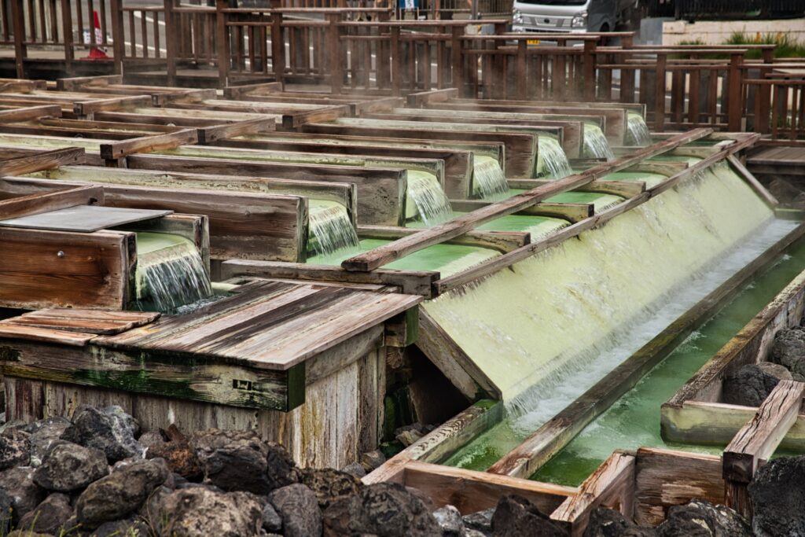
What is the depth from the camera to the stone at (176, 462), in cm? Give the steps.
Edge pixels: (149, 446), (203, 477)
Real size parallel to the image plane ≈ 23.7 cm
Size in the image = sqrt((203 - 149)^2 + (477 - 446)^2) = 62 px
Focal length ≈ 1080 px
Depth = focal length * real size / size in the image = 1080 * 23.7 / 62 = 412.8 cm
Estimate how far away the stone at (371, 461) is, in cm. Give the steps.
Edge pixels: (363, 466), (385, 456)
Real size parallel to the image plane ≈ 12.0 cm
Size in the image = sqrt((385 - 363)^2 + (466 - 456)^2) = 24 px
Depth = focal length * real size / size in the image = 1080 * 12.0 / 24 = 540.0 cm
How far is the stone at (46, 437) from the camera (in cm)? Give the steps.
Edge pixels: (68, 419), (30, 464)
Real size parallel to the image plane ≈ 24.8 cm
Size in the image = sqrt((68 - 30)^2 + (464 - 419)^2) = 59 px
Depth = focal length * real size / size in the image = 1080 * 24.8 / 59 = 454.0 cm
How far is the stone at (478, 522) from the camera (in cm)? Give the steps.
Edge pixels: (461, 519), (492, 519)
Real size parallel to the image plane ≈ 12.3 cm
Size in the image = 492 - 461 = 31 px
Depth = focal length * real size / size in the image = 1080 * 12.3 / 31 = 428.5 cm
